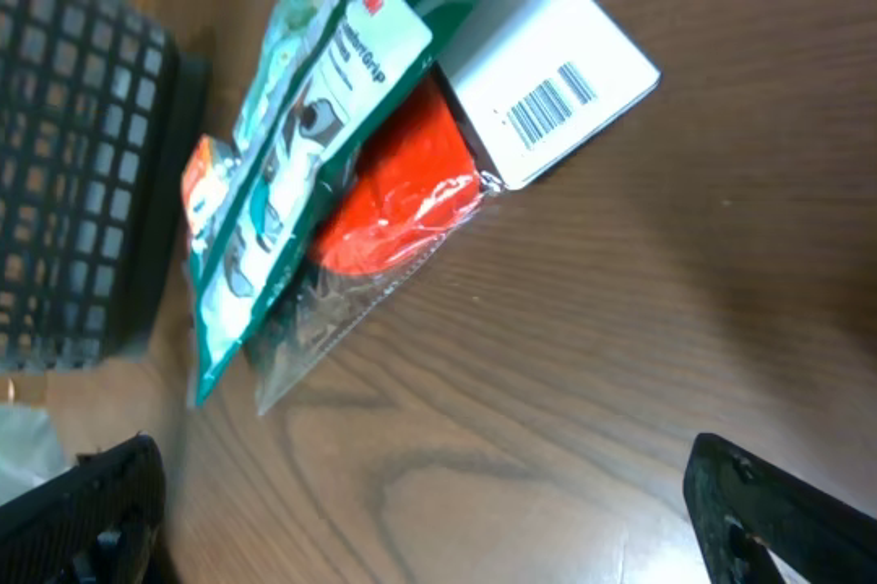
Question: What's the approach distance from the fingertips to the barcode located at (541, 112), in cm?
Answer: 14.6

Question: Please find the distance between the packet located at (372, 46) and the gripper's fingertips. (Unit: cm)
Answer: 19.0

Question: Gripper aimed at the white card, within 3 cm?
Answer: no

